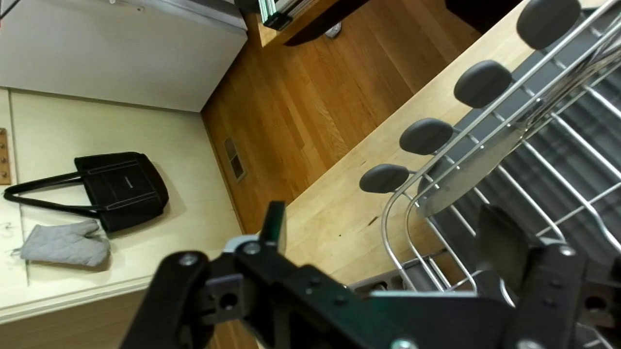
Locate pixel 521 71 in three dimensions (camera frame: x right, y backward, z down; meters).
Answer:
(0.204, -0.351, -0.104)

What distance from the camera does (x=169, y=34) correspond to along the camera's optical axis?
6.367 feet

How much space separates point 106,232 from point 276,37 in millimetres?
1447

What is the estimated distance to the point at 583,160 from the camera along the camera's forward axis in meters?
0.31

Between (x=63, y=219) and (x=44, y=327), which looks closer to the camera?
(x=63, y=219)

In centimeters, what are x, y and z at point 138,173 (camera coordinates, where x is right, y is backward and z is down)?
(-92.9, -188.1, -1.2)

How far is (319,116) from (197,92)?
1081mm

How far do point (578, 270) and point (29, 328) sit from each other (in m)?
2.36

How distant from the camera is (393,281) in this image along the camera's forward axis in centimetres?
43.6

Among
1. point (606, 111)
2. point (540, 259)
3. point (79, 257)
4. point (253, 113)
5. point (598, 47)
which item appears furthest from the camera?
point (253, 113)

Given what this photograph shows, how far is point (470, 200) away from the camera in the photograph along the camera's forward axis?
37.7cm

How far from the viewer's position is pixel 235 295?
0.11m

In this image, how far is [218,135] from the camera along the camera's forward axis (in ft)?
8.36

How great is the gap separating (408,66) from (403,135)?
1.27 m

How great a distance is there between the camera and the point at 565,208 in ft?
1.05

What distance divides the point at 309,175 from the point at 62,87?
1471 millimetres

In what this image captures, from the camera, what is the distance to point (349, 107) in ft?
5.55

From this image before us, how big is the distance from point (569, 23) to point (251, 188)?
2.11 metres

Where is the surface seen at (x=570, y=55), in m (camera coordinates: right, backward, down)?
(0.230, -0.320, -0.109)

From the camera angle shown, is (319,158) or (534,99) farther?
(319,158)

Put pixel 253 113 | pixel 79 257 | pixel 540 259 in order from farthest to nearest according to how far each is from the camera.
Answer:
pixel 253 113, pixel 79 257, pixel 540 259

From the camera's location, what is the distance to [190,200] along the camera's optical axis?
2.16 metres

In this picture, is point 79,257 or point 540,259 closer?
point 540,259
